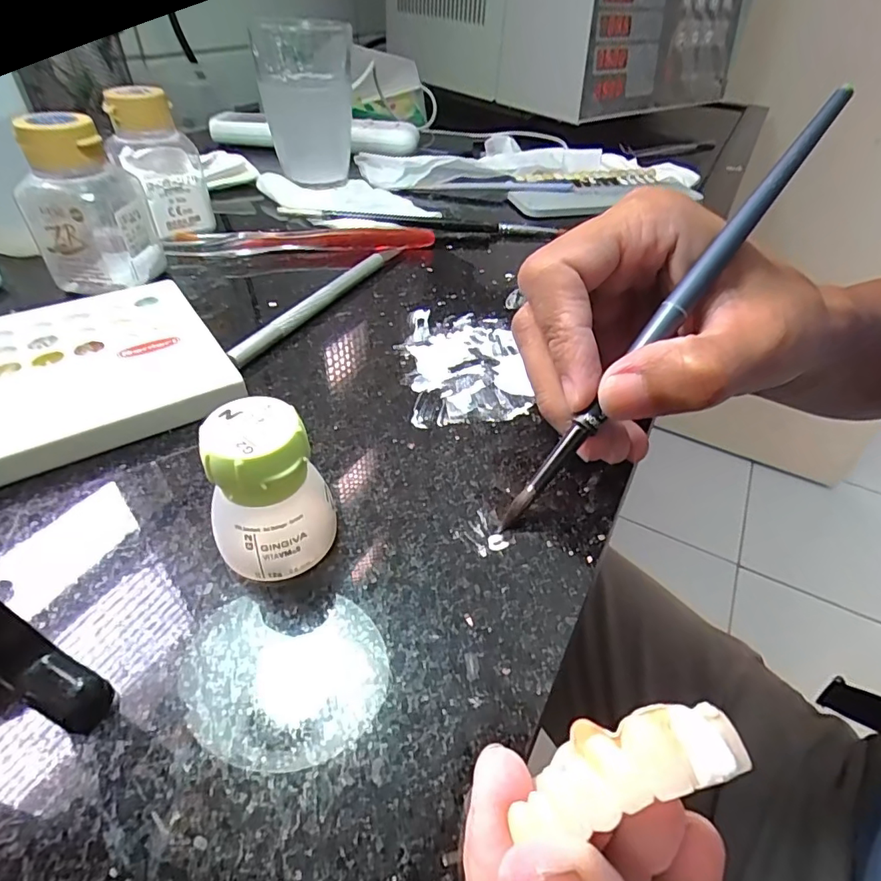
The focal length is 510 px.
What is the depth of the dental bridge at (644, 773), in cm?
8.7
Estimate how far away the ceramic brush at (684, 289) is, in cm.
15.5
